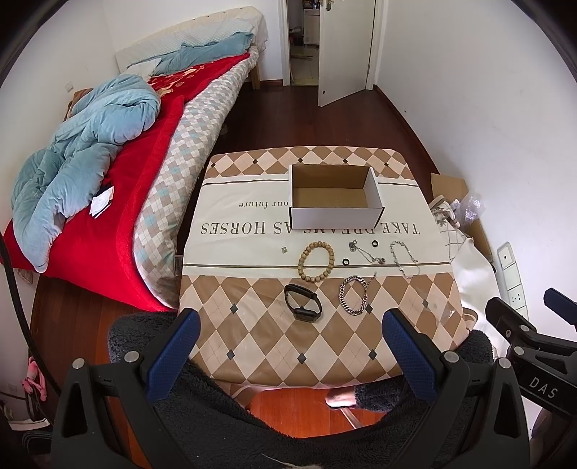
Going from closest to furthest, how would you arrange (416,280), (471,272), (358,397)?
1. (416,280)
2. (358,397)
3. (471,272)

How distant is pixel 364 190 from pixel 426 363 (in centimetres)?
48.4

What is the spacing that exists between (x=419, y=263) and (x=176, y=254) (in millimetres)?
560

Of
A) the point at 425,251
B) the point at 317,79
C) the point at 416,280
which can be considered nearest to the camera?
the point at 416,280

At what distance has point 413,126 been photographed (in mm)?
1278

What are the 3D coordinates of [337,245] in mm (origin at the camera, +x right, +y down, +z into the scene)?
(95, 2, 433)

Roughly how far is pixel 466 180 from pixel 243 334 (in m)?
1.18

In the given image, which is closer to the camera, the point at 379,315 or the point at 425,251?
the point at 379,315

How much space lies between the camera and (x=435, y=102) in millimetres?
918

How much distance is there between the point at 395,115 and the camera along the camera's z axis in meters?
1.49

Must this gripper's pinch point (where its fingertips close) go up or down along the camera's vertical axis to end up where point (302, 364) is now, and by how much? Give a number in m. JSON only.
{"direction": "down", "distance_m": 0.161}

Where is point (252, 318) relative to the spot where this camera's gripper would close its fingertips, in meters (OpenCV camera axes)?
(-0.066, 0.093, 0.237)

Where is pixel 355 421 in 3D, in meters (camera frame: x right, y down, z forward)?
(0.204, 0.546, 0.503)

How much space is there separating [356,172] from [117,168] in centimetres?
72.8

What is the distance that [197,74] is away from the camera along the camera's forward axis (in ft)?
3.38

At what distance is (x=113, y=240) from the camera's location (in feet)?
1.32

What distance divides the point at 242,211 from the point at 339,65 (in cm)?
172.3

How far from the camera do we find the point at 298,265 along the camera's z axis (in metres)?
0.41

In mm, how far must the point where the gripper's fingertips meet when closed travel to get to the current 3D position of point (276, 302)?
260

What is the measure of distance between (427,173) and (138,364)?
1541mm

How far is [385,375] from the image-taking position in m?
0.31

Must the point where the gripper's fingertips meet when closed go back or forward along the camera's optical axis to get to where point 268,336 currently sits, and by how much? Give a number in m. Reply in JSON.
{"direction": "forward", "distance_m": 0.221}

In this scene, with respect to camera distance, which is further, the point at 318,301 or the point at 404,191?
the point at 404,191

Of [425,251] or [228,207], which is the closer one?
[425,251]

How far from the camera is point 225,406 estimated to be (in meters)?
0.26

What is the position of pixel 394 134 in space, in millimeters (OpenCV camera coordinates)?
(785, -832, 1378)

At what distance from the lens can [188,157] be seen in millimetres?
595
